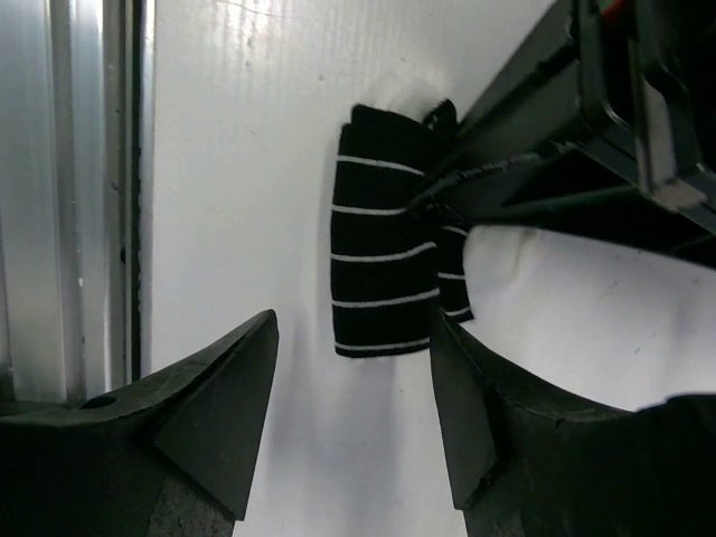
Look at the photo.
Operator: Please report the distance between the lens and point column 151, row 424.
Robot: 2.6 inches.
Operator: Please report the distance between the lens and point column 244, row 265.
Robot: 7.1 inches.
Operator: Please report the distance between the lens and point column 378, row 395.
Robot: 7.9 inches.
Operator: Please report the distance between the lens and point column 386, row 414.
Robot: 8.0 inches.
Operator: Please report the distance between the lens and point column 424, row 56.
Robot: 6.4 inches.
